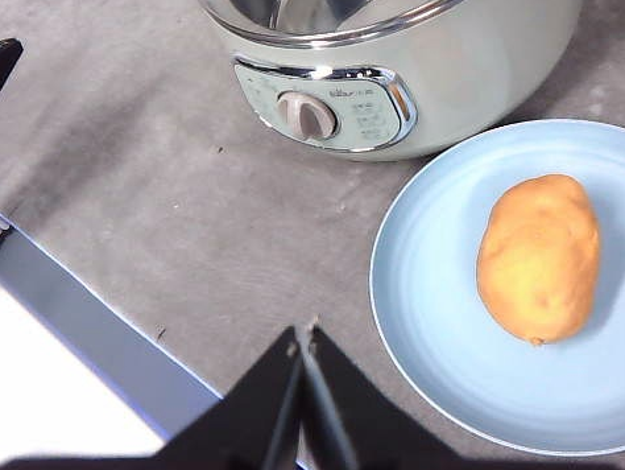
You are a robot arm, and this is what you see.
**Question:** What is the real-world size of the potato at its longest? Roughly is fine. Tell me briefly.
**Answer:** I'd guess 9 cm.

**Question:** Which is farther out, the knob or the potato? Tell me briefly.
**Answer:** The knob, by depth.

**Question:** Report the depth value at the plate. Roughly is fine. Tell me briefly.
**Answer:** It's roughly 31 cm from the lens.

